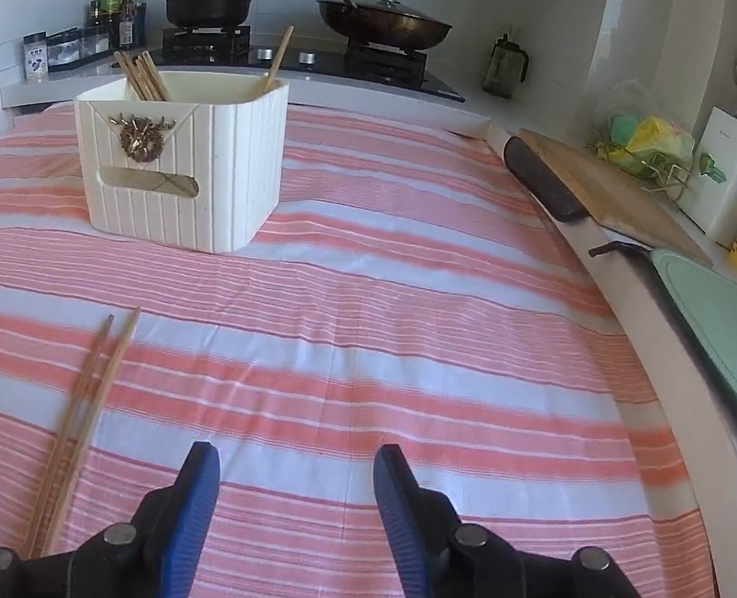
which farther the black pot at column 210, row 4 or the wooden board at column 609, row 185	black pot
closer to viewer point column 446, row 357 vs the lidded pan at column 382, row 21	point column 446, row 357
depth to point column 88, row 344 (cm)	22.8
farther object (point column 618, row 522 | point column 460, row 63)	point column 460, row 63
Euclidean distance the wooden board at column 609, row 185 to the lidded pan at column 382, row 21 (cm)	58.1
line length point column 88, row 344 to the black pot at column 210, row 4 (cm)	91.1
